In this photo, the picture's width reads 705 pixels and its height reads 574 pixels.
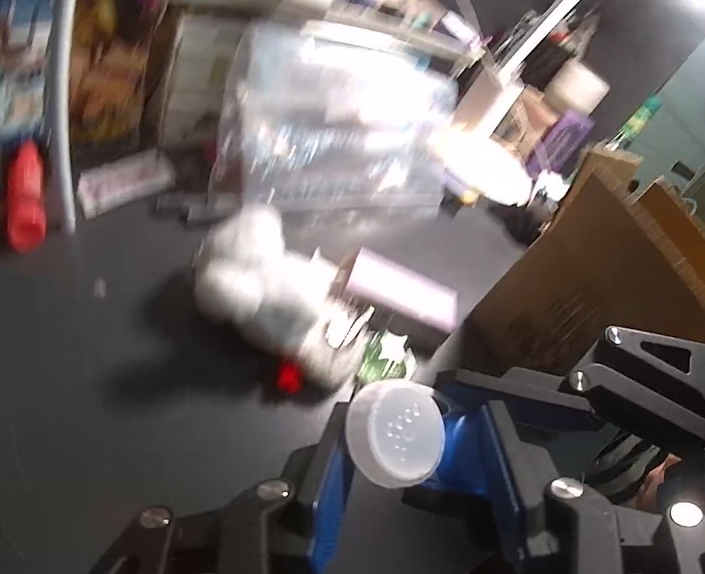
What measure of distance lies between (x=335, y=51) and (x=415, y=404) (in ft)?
1.008

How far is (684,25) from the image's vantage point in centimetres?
40.1

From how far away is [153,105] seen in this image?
12.00 inches

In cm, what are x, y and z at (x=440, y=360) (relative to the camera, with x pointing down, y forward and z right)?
(5.7, 30.9, 6.8)

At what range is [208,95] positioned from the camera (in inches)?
12.68

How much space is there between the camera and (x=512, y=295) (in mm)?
308

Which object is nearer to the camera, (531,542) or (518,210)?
(531,542)

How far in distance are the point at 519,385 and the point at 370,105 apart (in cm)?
29.3

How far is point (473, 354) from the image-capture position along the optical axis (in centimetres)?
32.4

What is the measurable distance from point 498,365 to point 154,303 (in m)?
0.273

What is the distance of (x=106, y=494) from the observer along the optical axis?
16.9 cm

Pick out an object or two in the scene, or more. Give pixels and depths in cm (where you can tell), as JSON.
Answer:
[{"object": "red bottle", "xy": [25, 197]}, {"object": "cap", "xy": [398, 435], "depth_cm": 10.4}, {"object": "pink box", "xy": [399, 295], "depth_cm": 29.7}, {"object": "cardboard box", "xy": [606, 269], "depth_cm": 22.6}, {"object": "black table", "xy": [88, 421], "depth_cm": 18.9}, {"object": "clear plastic bin", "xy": [333, 135]}]

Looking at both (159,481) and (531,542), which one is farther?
(159,481)

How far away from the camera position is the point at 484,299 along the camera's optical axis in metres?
0.334

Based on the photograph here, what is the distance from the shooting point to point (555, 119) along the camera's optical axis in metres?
0.562

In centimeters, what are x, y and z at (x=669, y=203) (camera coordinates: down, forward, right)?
(-8.7, 30.1, 30.1)

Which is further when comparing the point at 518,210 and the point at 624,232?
the point at 518,210

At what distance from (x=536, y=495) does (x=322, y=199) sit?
307 millimetres
